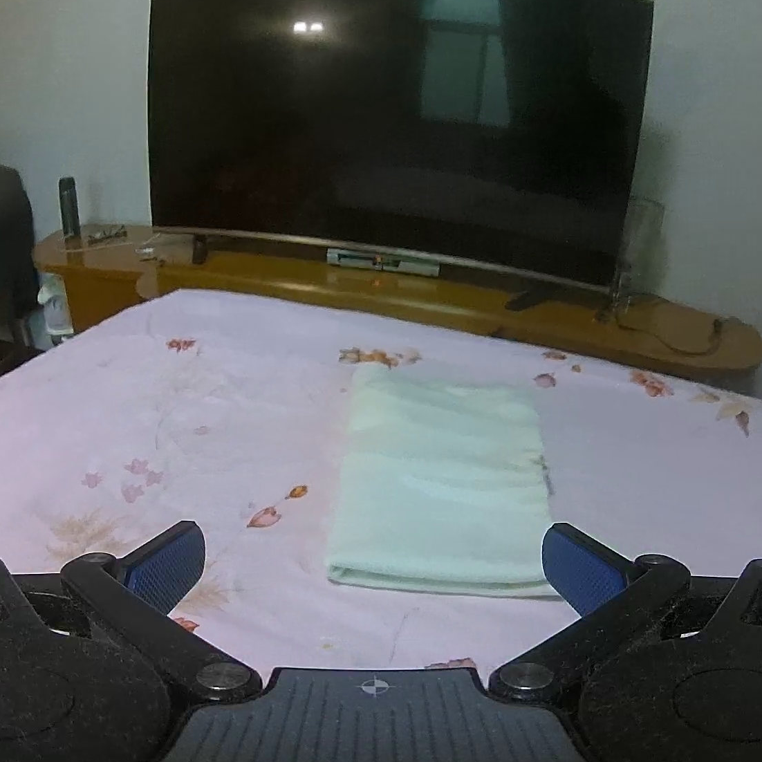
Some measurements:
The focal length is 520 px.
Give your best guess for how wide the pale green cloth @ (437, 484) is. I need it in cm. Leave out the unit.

17

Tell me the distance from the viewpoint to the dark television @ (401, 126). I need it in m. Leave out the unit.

1.01

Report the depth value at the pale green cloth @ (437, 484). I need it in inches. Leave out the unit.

16

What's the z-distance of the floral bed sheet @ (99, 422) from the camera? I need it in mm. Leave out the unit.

483

